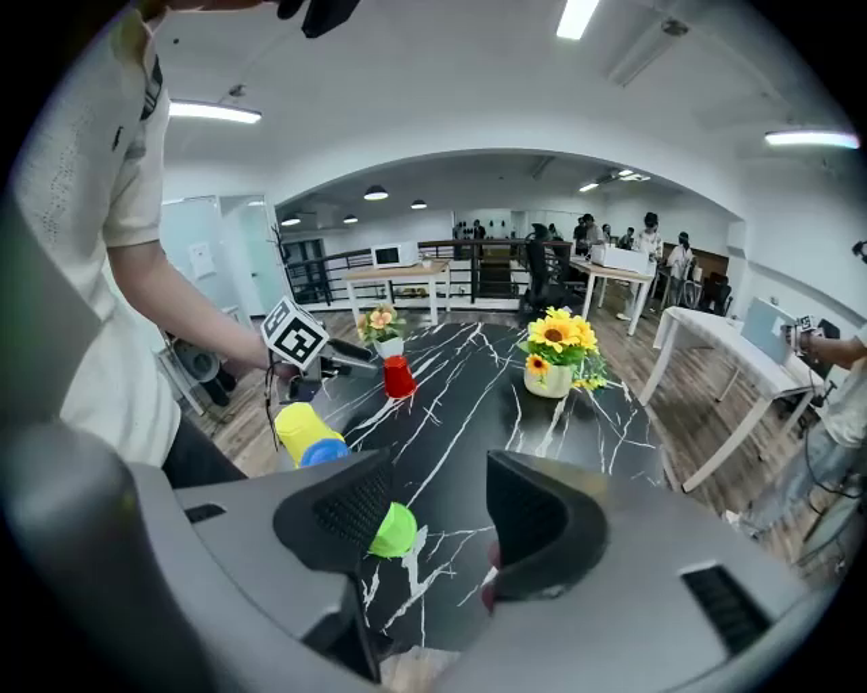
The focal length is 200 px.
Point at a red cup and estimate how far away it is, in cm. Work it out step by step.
Position in the image: (398, 379)
Edge pixels: (400, 356), (400, 397)
Span in the image = 397 - 356 = 41 px
Physical span ≈ 9.2 cm
Distance from the camera = focal length * physical span / span in the image = 200 * 9.2 / 41 = 44.9 cm
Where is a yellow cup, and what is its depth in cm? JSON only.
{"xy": [300, 427], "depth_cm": 19.2}
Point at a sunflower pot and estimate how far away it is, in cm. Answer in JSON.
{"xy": [556, 383], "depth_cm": 38.1}
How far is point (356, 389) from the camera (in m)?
0.480
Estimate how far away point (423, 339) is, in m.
0.684
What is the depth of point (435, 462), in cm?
31.0
